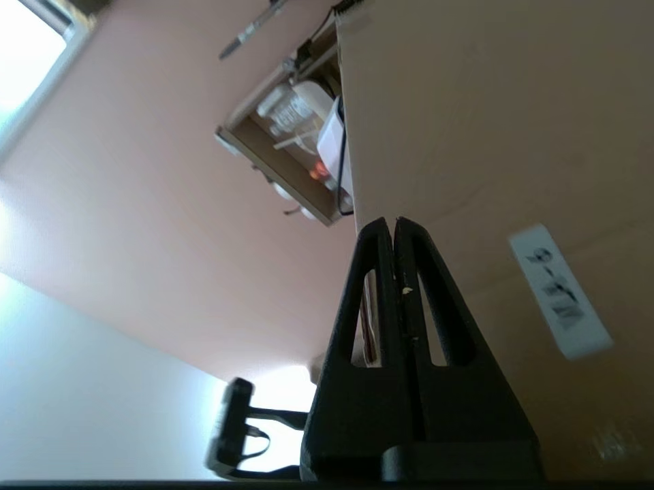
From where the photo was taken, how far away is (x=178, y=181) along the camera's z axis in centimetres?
148.9

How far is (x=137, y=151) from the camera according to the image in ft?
4.723

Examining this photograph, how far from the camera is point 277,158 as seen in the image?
50.38 inches

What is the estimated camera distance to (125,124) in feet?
4.585

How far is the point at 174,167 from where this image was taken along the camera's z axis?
146.2 cm

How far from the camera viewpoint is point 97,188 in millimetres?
1518

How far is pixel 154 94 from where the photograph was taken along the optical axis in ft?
4.411

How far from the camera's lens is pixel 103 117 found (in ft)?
4.551

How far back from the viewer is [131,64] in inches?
51.26
